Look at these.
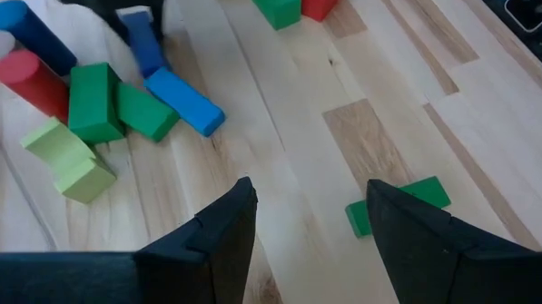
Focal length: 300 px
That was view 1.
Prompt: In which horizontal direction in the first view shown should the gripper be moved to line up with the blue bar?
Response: left

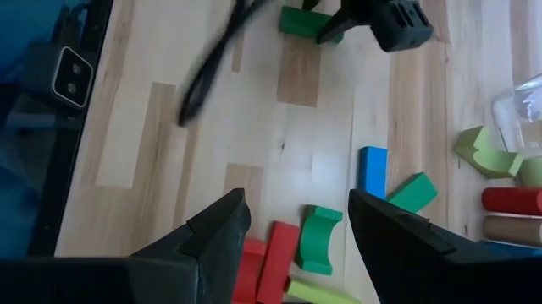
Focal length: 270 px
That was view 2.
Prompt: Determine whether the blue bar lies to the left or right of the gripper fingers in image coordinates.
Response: right

